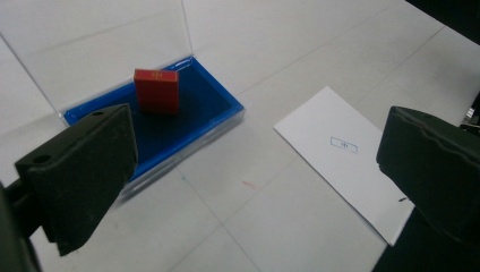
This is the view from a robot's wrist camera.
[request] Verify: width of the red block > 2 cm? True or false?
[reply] True
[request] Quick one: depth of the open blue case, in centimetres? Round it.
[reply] Approx. 23 cm
